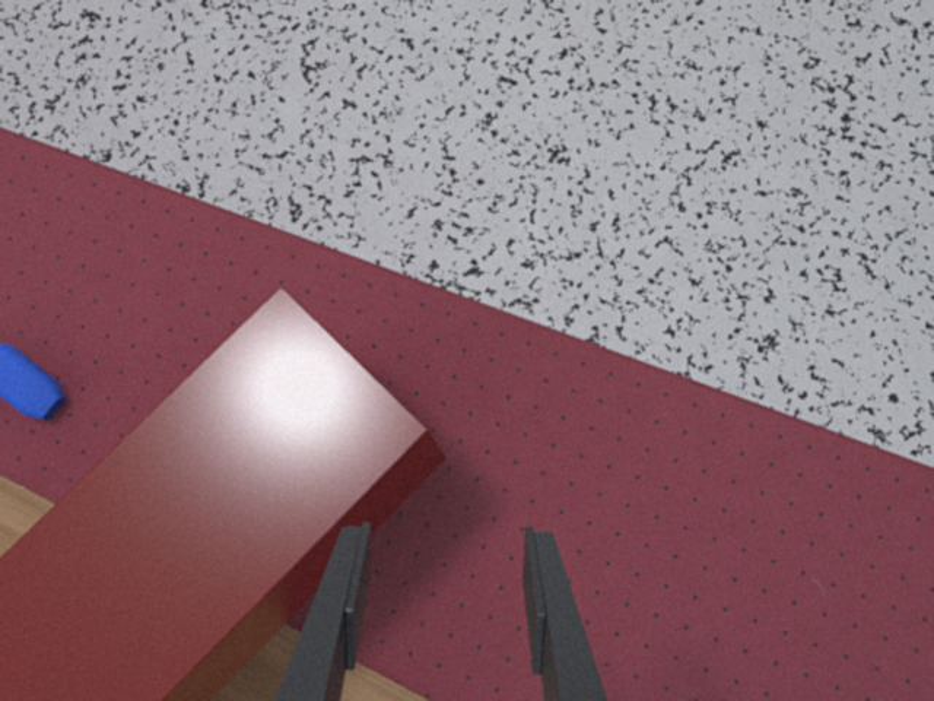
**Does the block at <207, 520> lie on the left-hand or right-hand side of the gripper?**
Left.

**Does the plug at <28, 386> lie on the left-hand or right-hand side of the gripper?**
Left.

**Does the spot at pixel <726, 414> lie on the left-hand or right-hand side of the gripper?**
Right.

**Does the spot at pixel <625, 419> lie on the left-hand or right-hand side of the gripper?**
Right.

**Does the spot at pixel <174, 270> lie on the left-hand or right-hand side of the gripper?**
Left.

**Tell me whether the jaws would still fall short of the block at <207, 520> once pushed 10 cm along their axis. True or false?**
False.

